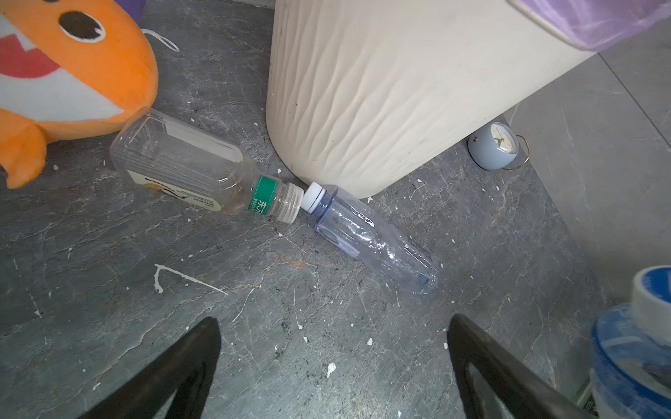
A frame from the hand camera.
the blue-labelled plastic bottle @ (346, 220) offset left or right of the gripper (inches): right: 0.6
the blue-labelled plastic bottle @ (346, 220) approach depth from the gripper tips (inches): 6.2
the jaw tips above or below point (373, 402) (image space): above
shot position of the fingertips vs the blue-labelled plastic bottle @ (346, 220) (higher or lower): lower
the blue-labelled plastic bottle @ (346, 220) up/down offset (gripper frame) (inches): down: 1.9
